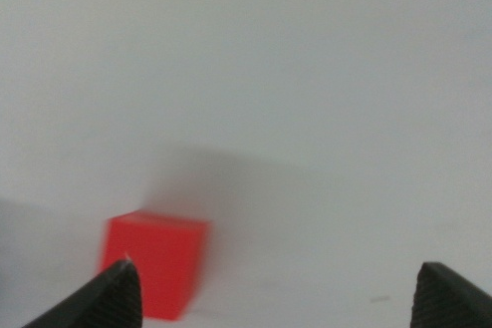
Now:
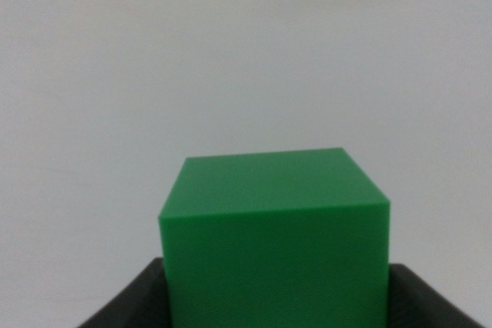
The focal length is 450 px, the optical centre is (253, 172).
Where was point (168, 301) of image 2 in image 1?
on the gripper
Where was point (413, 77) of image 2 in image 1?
out of view
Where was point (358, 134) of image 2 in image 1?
out of view
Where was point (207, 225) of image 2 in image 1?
moved
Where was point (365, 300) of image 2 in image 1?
moved
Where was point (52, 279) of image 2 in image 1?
out of view
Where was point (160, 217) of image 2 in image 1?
moved
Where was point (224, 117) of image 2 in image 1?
out of view
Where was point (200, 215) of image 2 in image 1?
moved
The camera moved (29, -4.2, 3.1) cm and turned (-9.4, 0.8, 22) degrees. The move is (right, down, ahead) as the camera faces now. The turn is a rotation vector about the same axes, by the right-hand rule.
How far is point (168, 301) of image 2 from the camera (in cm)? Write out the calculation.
Match in image 1: it moves with the camera, so can't triangulate
Depth by eye ~ 10.7 cm
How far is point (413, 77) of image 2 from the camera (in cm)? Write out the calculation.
Match in image 1: out of view, so can't triangulate
Depth by eye ~ 25.0 cm
